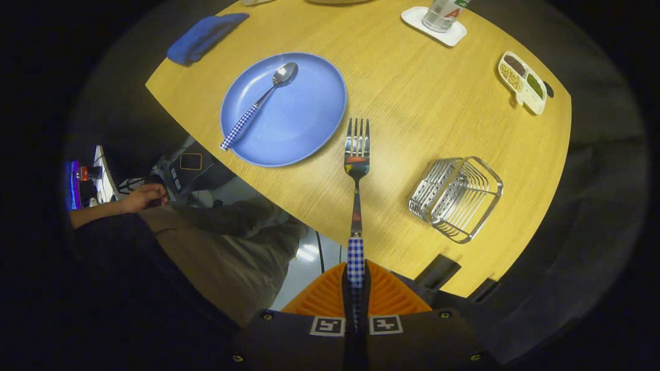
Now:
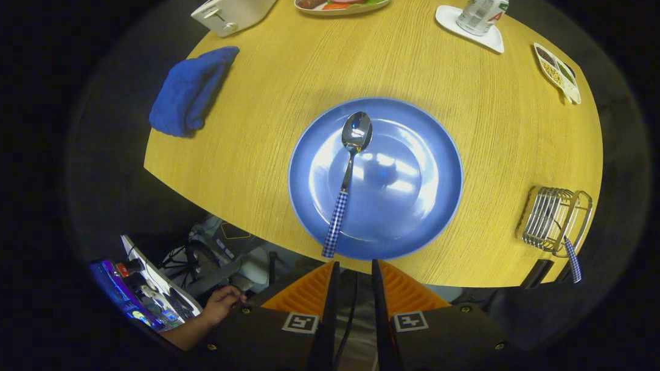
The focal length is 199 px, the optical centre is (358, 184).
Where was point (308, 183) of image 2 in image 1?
[237, 104]
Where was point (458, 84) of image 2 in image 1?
[384, 58]
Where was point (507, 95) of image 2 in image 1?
[434, 74]
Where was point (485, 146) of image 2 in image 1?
[386, 105]
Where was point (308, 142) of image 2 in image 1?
[250, 77]
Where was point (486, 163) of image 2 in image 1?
[381, 119]
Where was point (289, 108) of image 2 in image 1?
[254, 57]
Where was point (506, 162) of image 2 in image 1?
[406, 124]
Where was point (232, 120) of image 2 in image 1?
[218, 60]
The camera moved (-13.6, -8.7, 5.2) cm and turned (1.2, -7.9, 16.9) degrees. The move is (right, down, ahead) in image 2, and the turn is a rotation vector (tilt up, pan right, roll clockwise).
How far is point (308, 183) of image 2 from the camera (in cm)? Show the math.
Match in image 1: (237, 104)
Lens distortion: too large to triangulate
Estimated depth: about 24.1 cm
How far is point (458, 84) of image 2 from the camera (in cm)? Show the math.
Match in image 1: (384, 58)
Lens distortion: too large to triangulate
Estimated depth: about 22.9 cm
